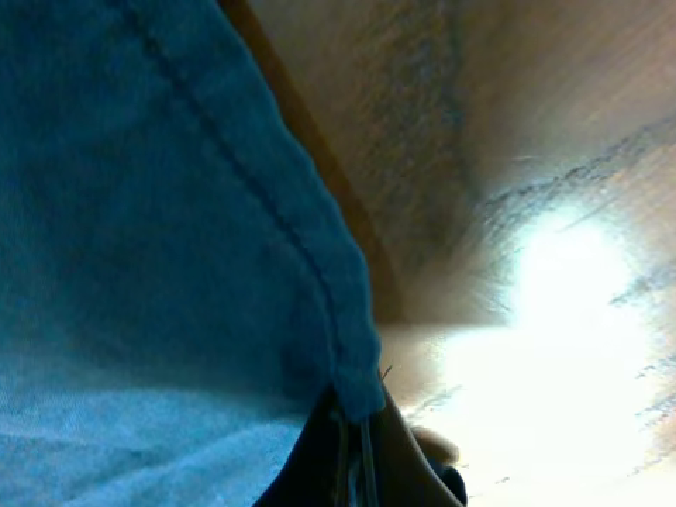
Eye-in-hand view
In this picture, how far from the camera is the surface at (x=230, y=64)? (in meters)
0.068 m from the camera.

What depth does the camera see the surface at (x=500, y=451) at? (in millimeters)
Around 97 mm.

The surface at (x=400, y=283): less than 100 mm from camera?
yes

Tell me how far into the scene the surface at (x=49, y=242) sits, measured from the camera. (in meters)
The camera is 0.080 m from the surface at (x=49, y=242).

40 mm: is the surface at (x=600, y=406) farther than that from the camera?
yes

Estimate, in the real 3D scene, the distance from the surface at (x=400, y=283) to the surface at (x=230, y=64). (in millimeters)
Roughly 45 mm in a straight line.

